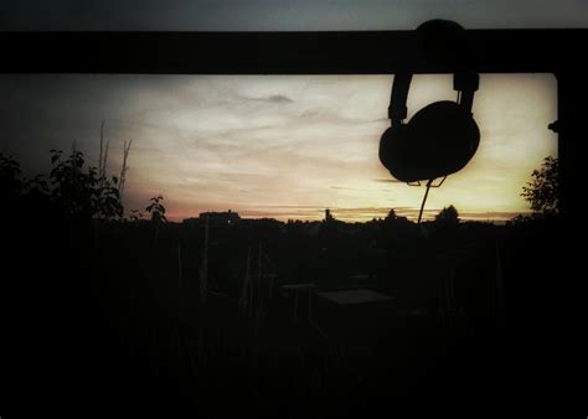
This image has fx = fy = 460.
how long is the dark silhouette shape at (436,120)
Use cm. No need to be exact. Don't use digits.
Nineteen centimetres.

